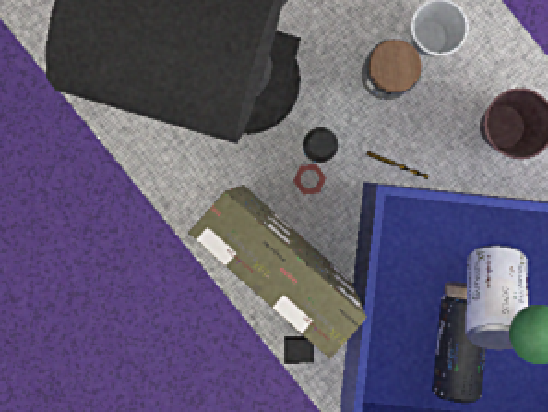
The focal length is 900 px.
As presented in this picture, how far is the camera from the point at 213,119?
53.7cm

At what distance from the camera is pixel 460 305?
45.00 inches

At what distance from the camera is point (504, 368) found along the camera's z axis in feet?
3.96

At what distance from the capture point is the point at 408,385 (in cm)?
121.2

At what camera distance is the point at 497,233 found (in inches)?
47.21

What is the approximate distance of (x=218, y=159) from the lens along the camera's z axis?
1.21 m
